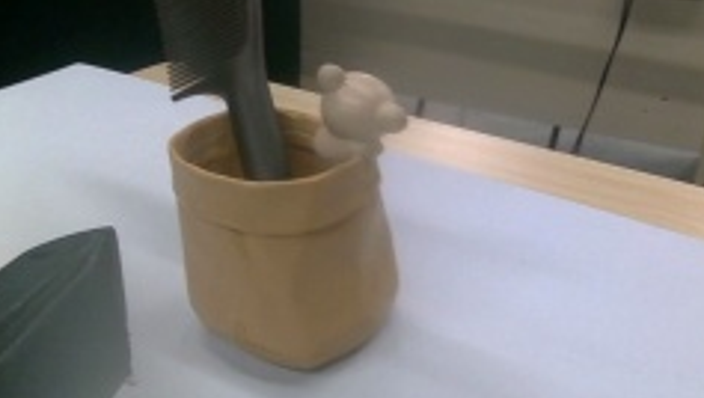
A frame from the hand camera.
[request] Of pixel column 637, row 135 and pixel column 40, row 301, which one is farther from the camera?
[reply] pixel column 637, row 135
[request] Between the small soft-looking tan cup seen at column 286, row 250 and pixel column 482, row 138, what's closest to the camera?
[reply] the small soft-looking tan cup seen at column 286, row 250
